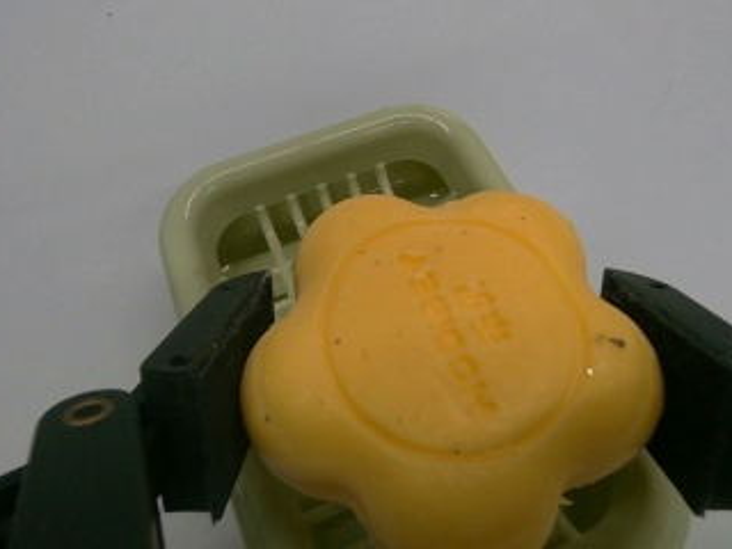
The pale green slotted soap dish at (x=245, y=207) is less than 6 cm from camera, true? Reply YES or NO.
NO.
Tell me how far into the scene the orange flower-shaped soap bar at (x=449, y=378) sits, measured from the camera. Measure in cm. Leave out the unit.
6.3
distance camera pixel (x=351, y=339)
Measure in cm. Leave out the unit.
6.7
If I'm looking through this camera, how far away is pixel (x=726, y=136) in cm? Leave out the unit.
16.8
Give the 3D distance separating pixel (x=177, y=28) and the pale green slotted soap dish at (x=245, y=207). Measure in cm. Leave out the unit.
10.5
